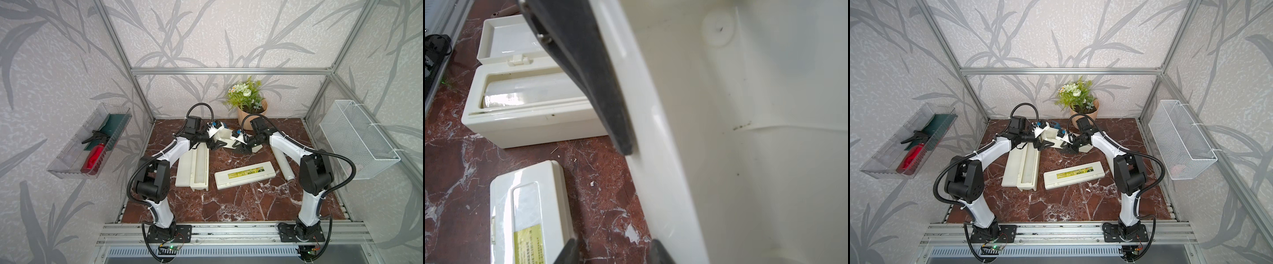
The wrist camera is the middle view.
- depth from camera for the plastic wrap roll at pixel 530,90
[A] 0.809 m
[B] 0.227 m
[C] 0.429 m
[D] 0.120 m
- [B]
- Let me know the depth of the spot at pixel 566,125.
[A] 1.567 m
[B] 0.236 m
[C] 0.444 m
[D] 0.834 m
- [B]
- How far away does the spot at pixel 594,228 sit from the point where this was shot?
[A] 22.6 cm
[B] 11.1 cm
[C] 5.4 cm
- [A]
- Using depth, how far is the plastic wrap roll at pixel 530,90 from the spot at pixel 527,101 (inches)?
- 0.7 in.
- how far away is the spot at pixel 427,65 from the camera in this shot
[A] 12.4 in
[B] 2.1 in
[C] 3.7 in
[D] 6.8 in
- [A]
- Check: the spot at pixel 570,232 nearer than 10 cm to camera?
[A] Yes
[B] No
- [B]
